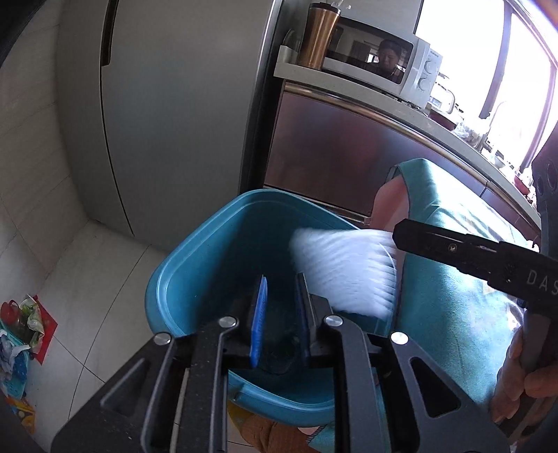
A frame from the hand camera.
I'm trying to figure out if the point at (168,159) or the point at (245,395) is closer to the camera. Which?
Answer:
Between the point at (245,395) and the point at (168,159), the nearer to the camera turns out to be the point at (245,395).
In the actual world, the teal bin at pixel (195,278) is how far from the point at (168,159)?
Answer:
The point at (168,159) lies at a distance from the teal bin at pixel (195,278) of about 18.4 inches.
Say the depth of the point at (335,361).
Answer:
The point at (335,361) is at a depth of 2.4 inches.
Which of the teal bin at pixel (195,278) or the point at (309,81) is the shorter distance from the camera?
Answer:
Of the teal bin at pixel (195,278) and the point at (309,81), the shallower in depth is the teal bin at pixel (195,278).
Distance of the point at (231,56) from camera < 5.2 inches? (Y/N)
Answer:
N
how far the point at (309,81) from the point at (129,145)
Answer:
As the crow flies, the point at (309,81) to the point at (129,145) is 21.5 inches.
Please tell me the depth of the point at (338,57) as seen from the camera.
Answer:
The point at (338,57) lies at roughly 19.6 inches from the camera.
